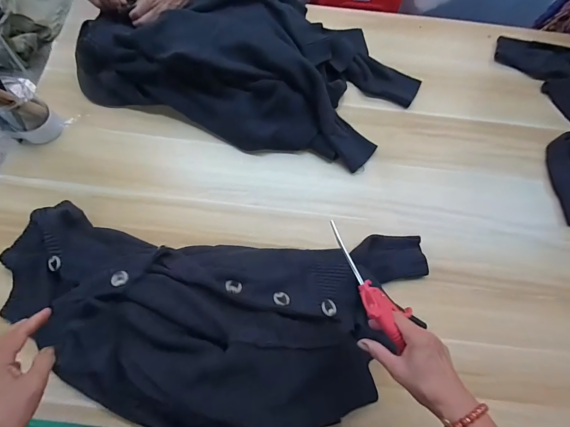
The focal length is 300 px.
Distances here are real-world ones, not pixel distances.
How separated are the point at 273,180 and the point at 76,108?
48.0 centimetres

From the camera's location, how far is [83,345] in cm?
45.3

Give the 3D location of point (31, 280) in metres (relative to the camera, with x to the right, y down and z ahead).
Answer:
(-0.461, 0.122, 0.524)

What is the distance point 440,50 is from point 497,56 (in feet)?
0.53

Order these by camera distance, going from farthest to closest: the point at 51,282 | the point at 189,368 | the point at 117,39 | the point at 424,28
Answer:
the point at 424,28
the point at 117,39
the point at 51,282
the point at 189,368

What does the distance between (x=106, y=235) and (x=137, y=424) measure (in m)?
0.32

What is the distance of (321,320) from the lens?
0.50m

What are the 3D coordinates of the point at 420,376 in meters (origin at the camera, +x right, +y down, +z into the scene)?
(0.162, 0.197, 0.382)

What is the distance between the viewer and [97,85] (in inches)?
24.94

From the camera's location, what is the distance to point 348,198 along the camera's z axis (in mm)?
655

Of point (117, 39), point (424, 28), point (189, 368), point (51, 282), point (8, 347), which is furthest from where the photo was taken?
point (424, 28)

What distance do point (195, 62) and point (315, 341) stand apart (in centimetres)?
55.1

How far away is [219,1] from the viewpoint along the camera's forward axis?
2.029ft

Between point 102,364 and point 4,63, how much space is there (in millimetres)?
1769

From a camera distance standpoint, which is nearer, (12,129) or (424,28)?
(12,129)

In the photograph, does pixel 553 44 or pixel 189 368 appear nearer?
pixel 189 368

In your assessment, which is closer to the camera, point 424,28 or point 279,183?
point 279,183

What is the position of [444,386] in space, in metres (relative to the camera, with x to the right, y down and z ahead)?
(0.189, 0.206, 0.379)

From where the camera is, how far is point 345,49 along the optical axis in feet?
2.28

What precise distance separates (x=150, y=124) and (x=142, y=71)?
0.354 feet

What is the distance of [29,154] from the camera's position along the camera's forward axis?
1.941 ft

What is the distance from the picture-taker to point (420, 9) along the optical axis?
124.8 cm

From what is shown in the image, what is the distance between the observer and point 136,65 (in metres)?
0.60
